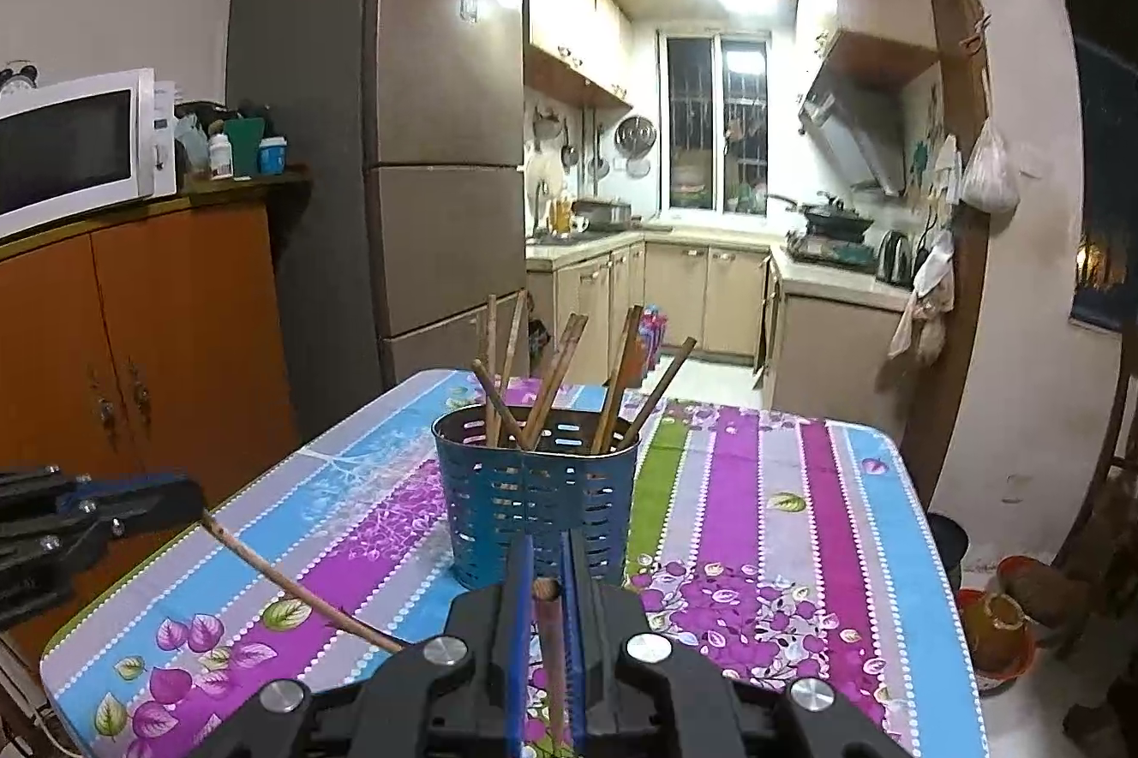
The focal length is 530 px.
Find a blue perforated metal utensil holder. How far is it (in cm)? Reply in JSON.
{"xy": [546, 492], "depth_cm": 36.8}
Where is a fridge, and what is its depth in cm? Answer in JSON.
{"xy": [380, 50], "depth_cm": 78.6}
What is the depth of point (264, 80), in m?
0.94
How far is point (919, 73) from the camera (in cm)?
125.4
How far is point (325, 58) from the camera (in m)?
0.84
